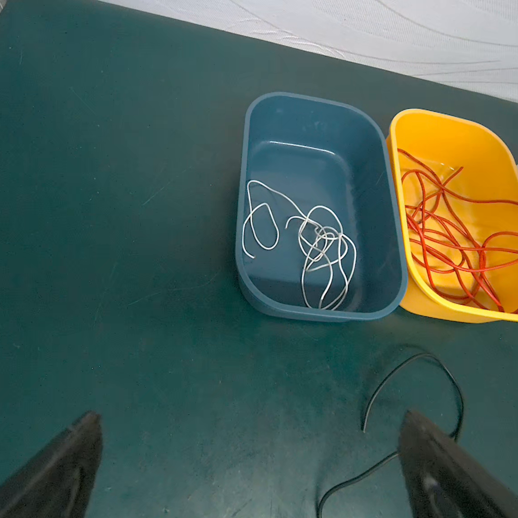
Prompt: End effector frame, image vertical: up or down toward the blue plastic tub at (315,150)?
Response: up

Prompt: I need to center on the blue plastic tub. Shift left or right?
Response: right

Prompt: Does the TCP fall short of the blue plastic tub after 84 centimetres along its heading?
Response: nope

